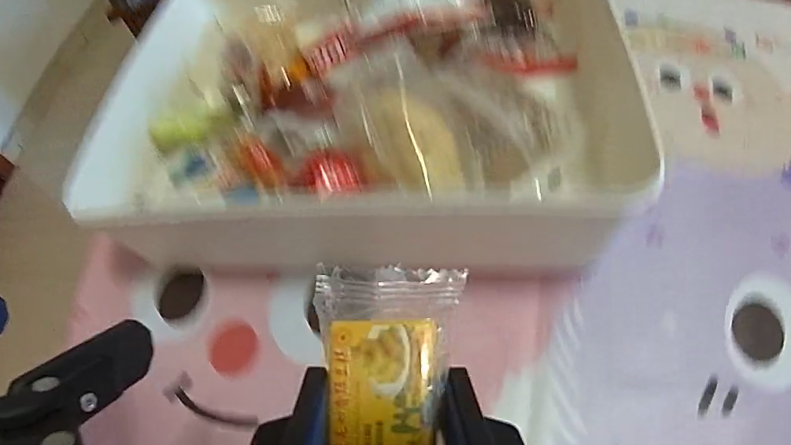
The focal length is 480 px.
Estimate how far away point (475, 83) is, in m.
0.259
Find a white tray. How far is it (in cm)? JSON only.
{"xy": [617, 171], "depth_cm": 22.2}
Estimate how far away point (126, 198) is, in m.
0.278
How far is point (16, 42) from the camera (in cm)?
144.2
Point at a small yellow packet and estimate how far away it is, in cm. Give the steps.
Pixel: (381, 434)
Opposite edges: (329, 402), (434, 402)
Apparent size = 434 − 329 = 105 px
True size ≈ 2.4 cm
Distance from the camera = focal length × true size ÷ apparent size = 480 × 2.4 ÷ 105 = 11.0 cm
